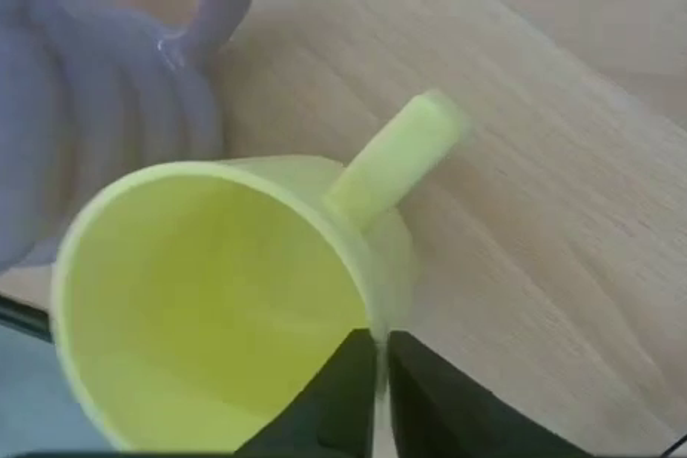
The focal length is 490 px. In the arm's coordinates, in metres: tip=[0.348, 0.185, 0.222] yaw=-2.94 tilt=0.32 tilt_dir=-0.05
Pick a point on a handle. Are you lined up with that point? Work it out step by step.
Handle: at (411, 143)
Going straight down, the gripper lands at: (434, 255)
Offset right in the picture ~ 0.003 m
Offset up in the picture ~ 0.045 m
Picture right, in the arm's axes = (cos(yaw), sin(yaw)) = (cos(-2.94), sin(-2.94)) = (-0.980, -0.200)
Picture up, in the arm's axes = (-sin(yaw), cos(yaw)) = (0.200, -0.980)
Move = offset right * picture right + offset up * picture up = 0.003 * (-0.980, -0.200) + 0.045 * (0.200, -0.980) = (0.006, -0.045) m
New position = tip + move = (0.348, 0.185) + (0.006, -0.045) = (0.354, 0.140) m
Length of the move = sqrt(0.006**2 + (-0.045)**2) = 0.045 m
Lined up (within 0.02 m)? 0.045 >= 0.02, so no
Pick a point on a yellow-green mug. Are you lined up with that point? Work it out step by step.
Yellow-green mug: at (238, 258)
Going straight down, the gripper lands at: (434, 255)
Offset right in the picture ~ -0.058 m
Offset up in the picture ~ 0.008 m
Picture right, in the arm's axes = (cos(yaw), sin(yaw)) = (cos(-2.94), sin(-2.94)) = (-0.980, -0.200)
Picture up, in the arm's axes = (-sin(yaw), cos(yaw)) = (0.200, -0.980)
Move = offset right * picture right + offset up * picture up = -0.058 * (-0.980, -0.200) + 0.008 * (0.200, -0.980) = (0.058, 0.004) m
New position = tip + move = (0.348, 0.185) + (0.058, 0.004) = (0.406, 0.189) m
Length of the move = sqrt(0.058**2 + 0.004**2) = 0.058 m
Lined up (within 0.02 m)? 0.058 >= 0.02, so no
